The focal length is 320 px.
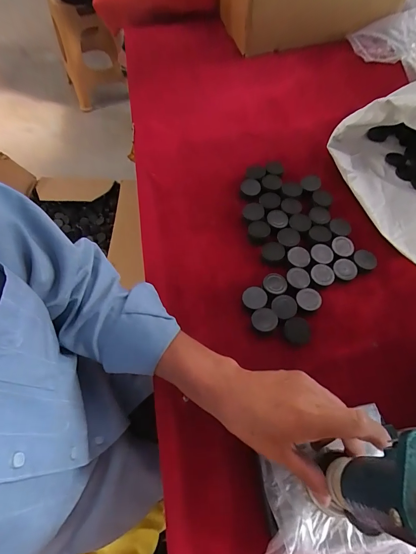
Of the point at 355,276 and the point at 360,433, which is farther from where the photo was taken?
the point at 355,276

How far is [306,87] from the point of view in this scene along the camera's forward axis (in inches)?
26.93

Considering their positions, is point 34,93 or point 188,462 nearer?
point 188,462

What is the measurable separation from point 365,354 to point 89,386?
35.7 centimetres

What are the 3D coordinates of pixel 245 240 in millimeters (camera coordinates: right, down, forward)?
(57, -55, 488)

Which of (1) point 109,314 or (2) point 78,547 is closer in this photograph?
(1) point 109,314

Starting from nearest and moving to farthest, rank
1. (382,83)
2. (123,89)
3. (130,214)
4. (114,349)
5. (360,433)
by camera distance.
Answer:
1. (360,433)
2. (114,349)
3. (382,83)
4. (130,214)
5. (123,89)

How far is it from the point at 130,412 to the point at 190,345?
0.209m

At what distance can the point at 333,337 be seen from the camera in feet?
1.317

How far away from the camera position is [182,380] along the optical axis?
0.317m

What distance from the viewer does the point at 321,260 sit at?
0.450 meters

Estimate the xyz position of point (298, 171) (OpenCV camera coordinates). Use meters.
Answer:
(0.159, -0.186, 0.559)

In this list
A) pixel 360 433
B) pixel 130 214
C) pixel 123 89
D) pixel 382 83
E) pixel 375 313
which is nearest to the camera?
pixel 360 433

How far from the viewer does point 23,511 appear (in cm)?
25.3

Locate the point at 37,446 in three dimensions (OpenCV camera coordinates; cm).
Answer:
(-14.8, 14.7, 27.6)

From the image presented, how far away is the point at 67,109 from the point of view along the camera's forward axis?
194.0 cm

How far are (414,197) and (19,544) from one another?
2.049 ft

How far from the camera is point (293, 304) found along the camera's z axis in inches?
16.34

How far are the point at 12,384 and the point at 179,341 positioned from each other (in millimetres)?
152

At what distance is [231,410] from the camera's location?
11.15 inches

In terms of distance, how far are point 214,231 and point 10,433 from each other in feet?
1.228

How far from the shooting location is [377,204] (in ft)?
1.610

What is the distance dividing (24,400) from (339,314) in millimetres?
360
